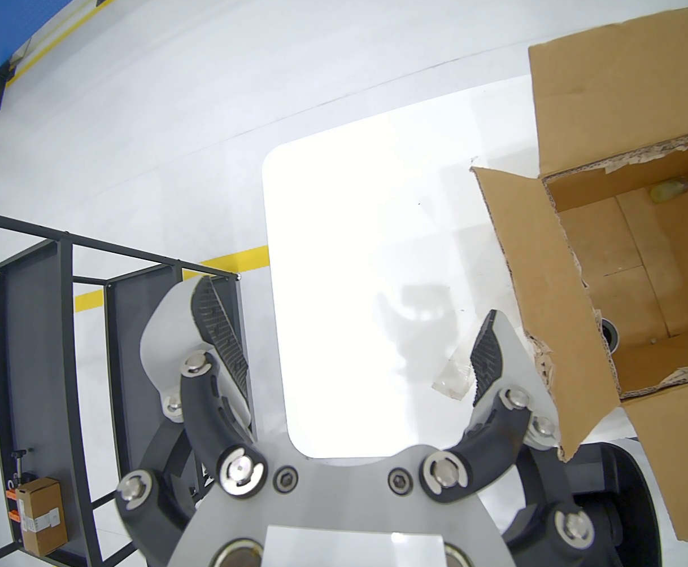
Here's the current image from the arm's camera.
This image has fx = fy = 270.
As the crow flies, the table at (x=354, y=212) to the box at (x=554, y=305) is 34.2 cm.
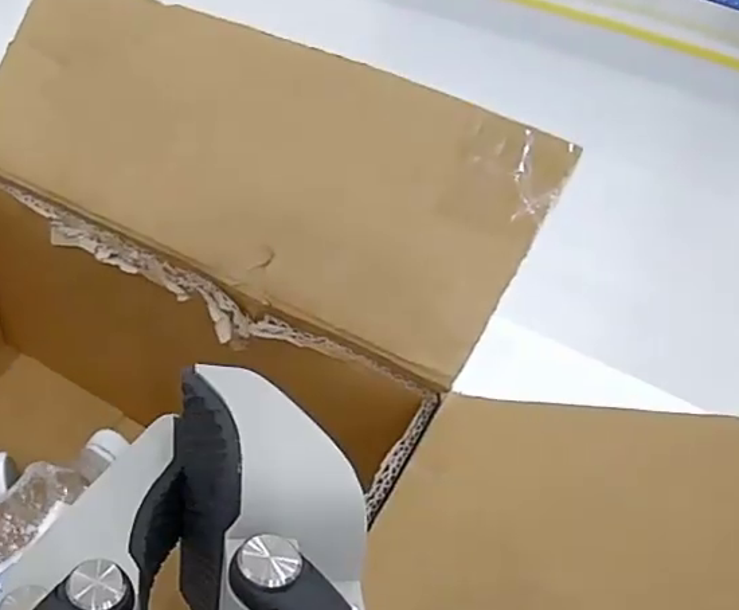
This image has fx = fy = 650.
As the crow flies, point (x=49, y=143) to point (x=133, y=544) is 31.5 cm.
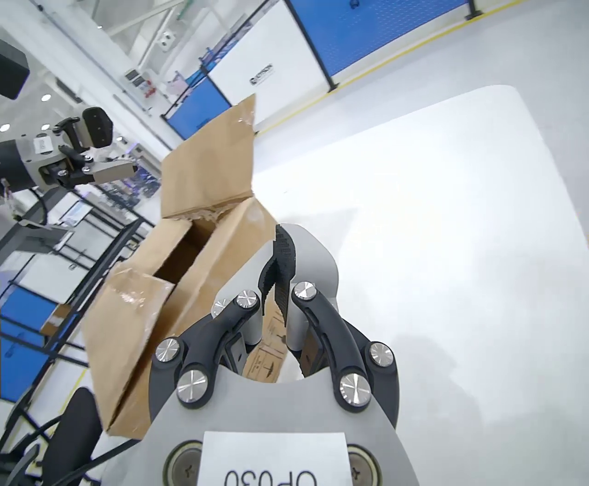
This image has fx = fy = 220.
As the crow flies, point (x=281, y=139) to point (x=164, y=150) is 250.2 cm.
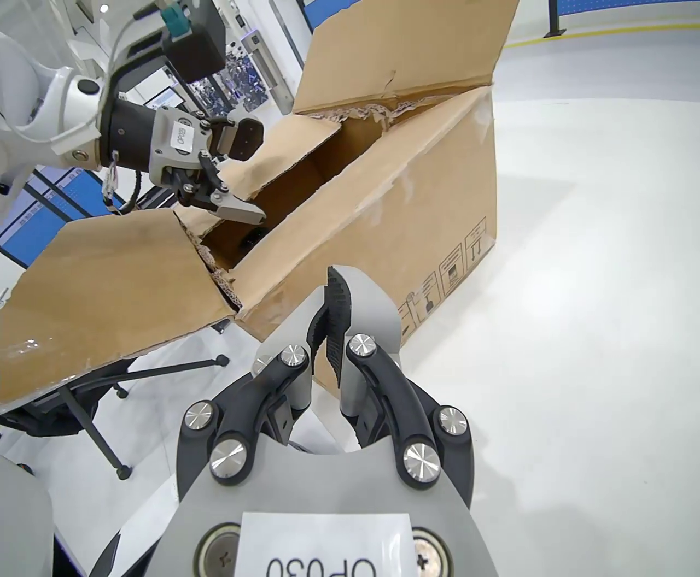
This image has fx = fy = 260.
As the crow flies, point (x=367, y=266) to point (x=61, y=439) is 227.1 cm.
